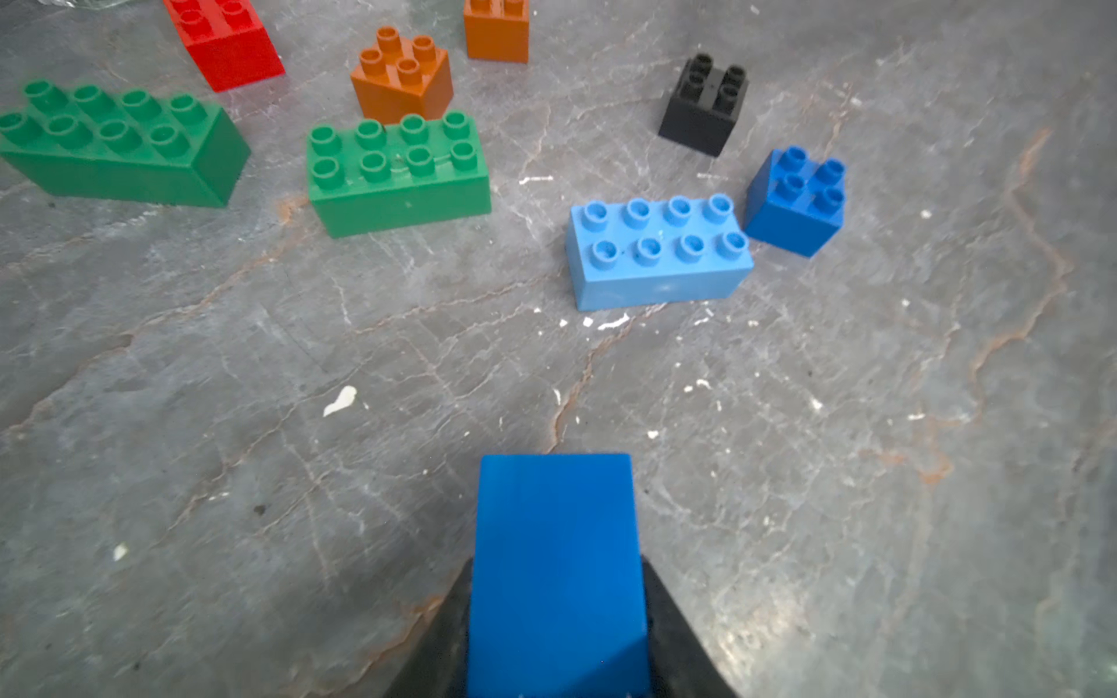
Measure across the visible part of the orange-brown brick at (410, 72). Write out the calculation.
True size ≈ 4.2 cm
Edges: (351, 78), (450, 68)
Apparent size = √((450 - 351)² + (78 - 68)²) = 100 px
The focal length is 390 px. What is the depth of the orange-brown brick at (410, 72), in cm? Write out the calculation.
Depth = focal length × true size / apparent size = 390 × 4.2 / 100 = 16.4 cm
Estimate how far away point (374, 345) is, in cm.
13.6
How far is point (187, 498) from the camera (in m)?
0.11
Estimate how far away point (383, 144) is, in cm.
14.8
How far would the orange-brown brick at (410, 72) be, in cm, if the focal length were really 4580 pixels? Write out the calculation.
Depth = focal length × true size / apparent size = 4580 × 4.2 / 100 = 192.4 cm
